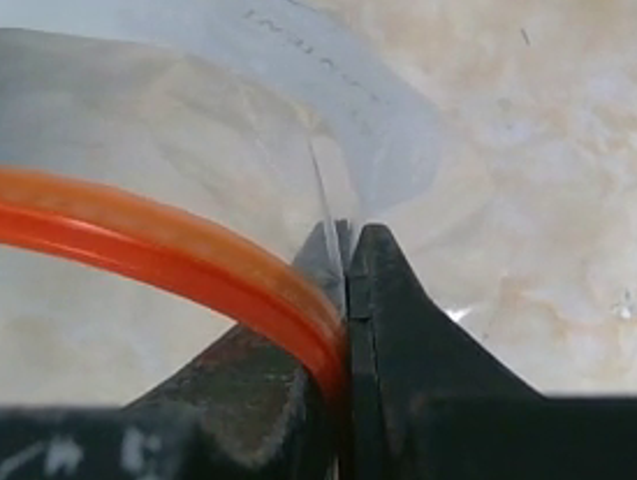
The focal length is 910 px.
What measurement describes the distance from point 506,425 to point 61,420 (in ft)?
0.056

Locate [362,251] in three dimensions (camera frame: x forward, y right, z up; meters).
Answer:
(0.136, 0.007, -0.001)

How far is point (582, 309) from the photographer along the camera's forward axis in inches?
14.28

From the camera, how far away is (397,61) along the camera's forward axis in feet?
1.226

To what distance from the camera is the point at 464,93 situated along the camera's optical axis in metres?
0.372

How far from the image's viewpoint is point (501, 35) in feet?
1.226

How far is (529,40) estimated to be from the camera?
0.373m

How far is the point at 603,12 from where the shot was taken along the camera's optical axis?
0.374 meters

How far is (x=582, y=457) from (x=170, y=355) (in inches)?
13.32

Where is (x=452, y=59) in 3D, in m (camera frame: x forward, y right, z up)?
(0.373, 0.056, 0.076)

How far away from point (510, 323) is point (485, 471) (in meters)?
0.337

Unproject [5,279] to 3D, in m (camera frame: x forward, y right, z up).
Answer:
(0.368, -0.122, -0.014)

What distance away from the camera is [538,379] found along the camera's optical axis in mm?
360

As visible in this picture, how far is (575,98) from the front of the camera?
0.371 m

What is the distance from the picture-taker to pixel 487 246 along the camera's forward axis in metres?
0.366

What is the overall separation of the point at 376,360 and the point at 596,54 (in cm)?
31.3
